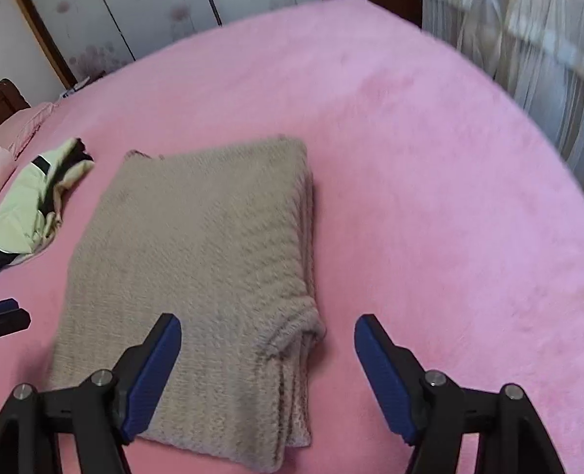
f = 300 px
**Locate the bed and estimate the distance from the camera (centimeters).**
column 437, row 196, 26.6 cm

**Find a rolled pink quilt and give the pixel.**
There isn't a rolled pink quilt in this view.

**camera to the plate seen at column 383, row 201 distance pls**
I can't see the plate here.

